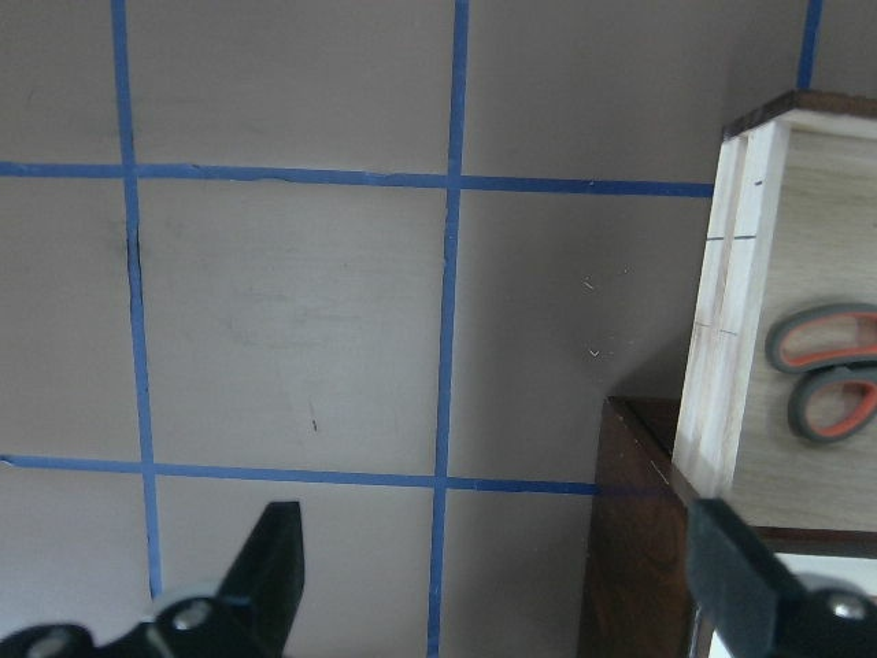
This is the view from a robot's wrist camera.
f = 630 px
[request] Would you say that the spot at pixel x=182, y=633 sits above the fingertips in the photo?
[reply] no
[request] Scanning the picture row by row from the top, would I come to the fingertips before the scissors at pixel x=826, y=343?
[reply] no
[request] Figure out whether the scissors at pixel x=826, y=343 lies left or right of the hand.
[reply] right
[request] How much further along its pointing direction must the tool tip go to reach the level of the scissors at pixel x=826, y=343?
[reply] 0.194 m
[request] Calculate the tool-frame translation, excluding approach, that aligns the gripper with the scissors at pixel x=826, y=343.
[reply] right 0.201 m, then up 0.030 m
